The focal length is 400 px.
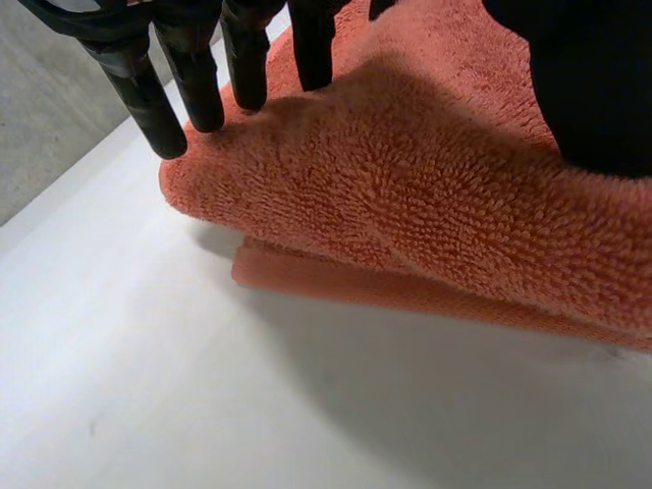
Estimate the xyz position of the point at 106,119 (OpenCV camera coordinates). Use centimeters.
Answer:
(-32.8, -19.1, 59.0)

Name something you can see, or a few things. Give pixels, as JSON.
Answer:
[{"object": "towel", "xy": [429, 194]}]

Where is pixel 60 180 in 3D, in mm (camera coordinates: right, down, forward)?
(-362, -91, 539)

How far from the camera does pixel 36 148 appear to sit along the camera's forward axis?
545 millimetres

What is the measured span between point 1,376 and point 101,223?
13.1 centimetres

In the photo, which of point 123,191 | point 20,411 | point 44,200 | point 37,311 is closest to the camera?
point 20,411

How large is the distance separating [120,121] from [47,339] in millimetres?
465

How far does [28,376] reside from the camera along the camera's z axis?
0.219m

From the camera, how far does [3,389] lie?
8.71 inches

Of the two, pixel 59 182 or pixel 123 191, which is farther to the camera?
pixel 59 182

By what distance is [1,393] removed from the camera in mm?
219

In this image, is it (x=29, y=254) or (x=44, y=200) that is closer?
(x=29, y=254)

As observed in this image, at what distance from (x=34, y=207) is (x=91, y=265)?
12.57 inches

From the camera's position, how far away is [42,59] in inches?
20.67

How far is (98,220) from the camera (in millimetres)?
331

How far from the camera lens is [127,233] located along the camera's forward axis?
28.5cm

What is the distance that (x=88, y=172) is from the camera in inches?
18.75

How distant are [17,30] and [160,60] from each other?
0.173 meters
